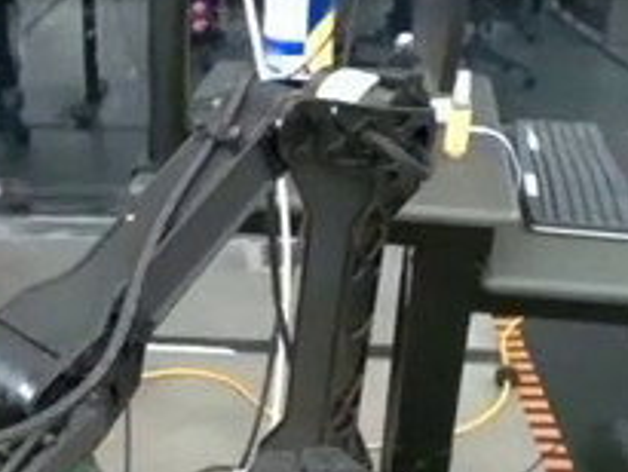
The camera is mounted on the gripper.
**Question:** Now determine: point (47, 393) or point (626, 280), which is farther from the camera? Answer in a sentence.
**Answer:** That's point (626, 280).

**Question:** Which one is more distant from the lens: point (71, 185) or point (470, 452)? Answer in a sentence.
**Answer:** Point (71, 185) is further away.

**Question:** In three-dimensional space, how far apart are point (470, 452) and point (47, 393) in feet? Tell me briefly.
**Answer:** Straight line: 6.0 feet.

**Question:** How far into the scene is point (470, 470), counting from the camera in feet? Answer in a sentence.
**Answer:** The camera is 7.0 feet from point (470, 470).

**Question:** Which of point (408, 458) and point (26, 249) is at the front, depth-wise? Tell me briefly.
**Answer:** point (408, 458)

